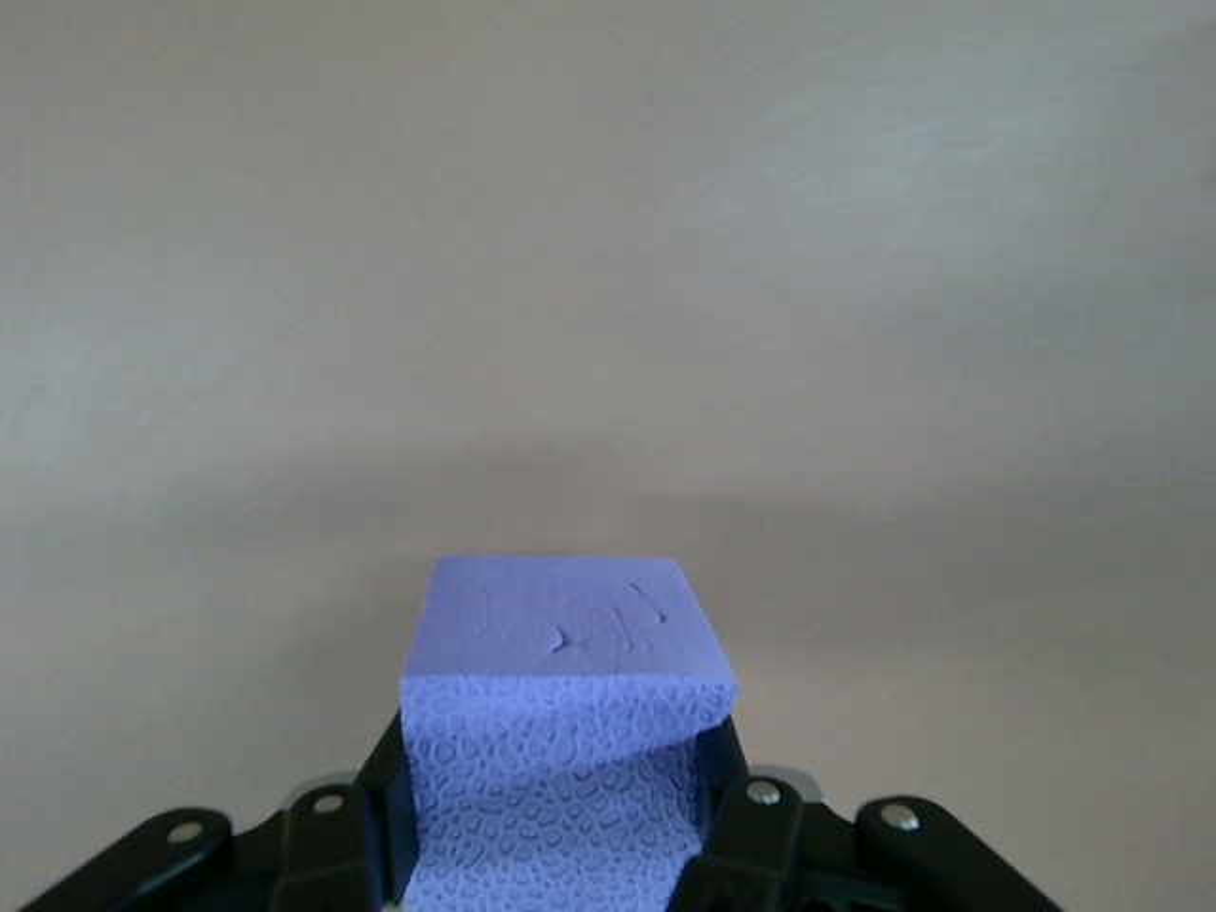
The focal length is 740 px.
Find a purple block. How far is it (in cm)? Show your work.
Position in the image: (563, 683)
Opposite edges: (405, 734), (698, 732)
Apparent size = √((698 − 405)² + (734 − 732)²) = 293 px
Actual size ≈ 5.3 cm
Depth = focal length × actual size ÷ apparent size = 740 × 5.3 ÷ 293 = 13.4 cm
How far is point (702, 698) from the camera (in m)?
0.134
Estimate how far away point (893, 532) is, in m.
0.261
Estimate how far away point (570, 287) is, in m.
0.249
